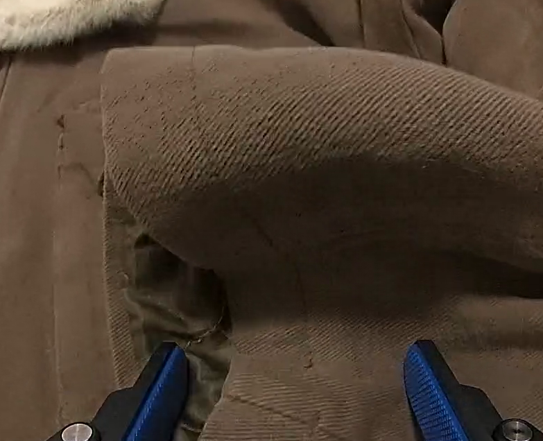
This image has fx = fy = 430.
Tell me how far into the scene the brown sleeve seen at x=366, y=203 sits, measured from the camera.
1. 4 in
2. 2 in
1. 4 in
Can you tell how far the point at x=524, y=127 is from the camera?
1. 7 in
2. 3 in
2. 3 in
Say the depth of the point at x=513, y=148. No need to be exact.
3 in
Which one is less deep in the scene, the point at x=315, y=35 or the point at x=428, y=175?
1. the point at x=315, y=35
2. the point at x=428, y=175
2. the point at x=428, y=175
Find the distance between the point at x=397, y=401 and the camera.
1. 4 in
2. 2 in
1. 4 in
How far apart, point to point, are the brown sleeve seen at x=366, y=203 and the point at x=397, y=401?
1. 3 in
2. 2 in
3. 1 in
2. 2 in
